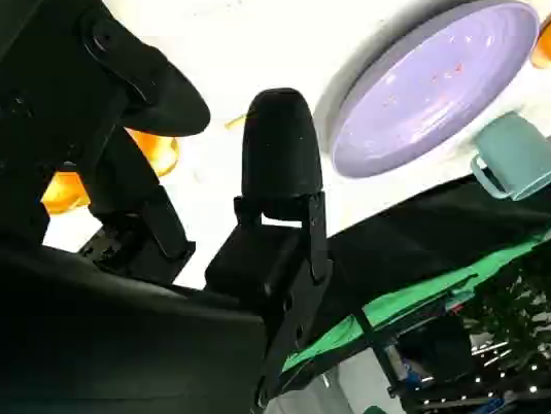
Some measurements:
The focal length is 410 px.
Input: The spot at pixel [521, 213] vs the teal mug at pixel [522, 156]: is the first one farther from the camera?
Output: yep
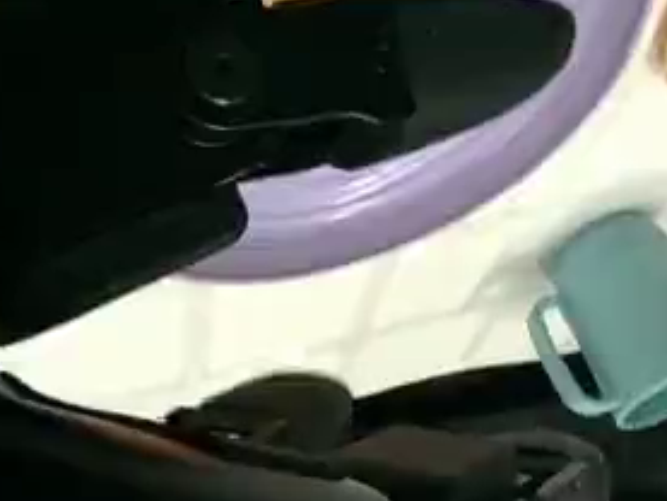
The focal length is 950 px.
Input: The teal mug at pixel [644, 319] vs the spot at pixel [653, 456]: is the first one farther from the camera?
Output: nope
